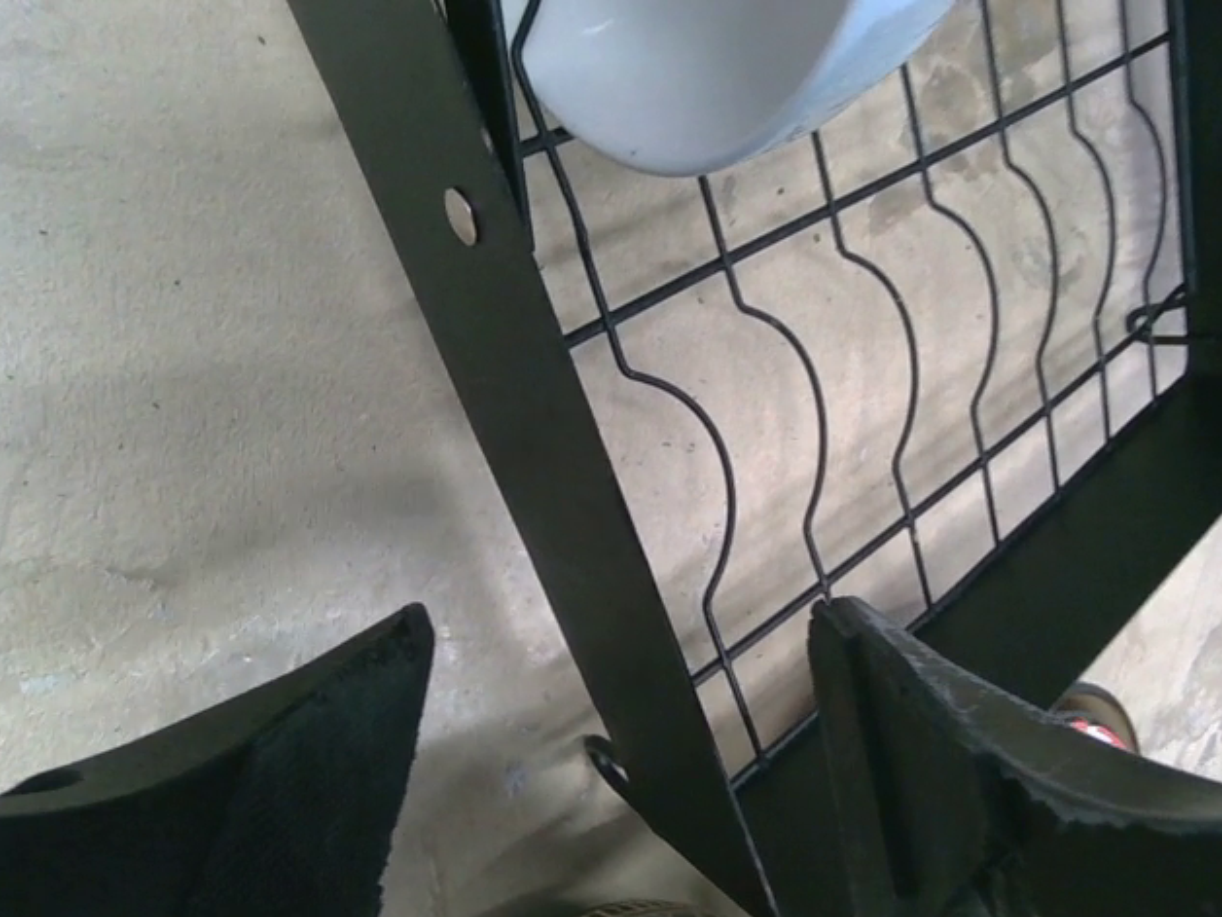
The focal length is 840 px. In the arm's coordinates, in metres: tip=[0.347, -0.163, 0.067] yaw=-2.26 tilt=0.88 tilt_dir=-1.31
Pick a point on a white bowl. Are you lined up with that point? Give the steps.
White bowl: at (687, 82)
Where the gripper would land if lowered straight down: (618, 608)
Error right in the image ≈ -0.001 m
Error up in the image ≈ 0.085 m
Image right, in the arm's axes = (cos(yaw), sin(yaw)) = (cos(-2.26), sin(-2.26)) = (-0.636, -0.772)
Image up, in the arm's axes = (-sin(yaw), cos(yaw)) = (0.772, -0.636)
Move = error right × image right + error up × image up = -0.001 × (-0.636, -0.772) + 0.085 × (0.772, -0.636) = (0.066, -0.053) m
Goal = tip + move = (0.347, -0.163) + (0.066, -0.053) = (0.413, -0.216) m
Length of the move = √(0.066² + (-0.053)²) = 0.085 m
Lined up (within 0.02 m)? 0.085 ≥ 0.02, so no
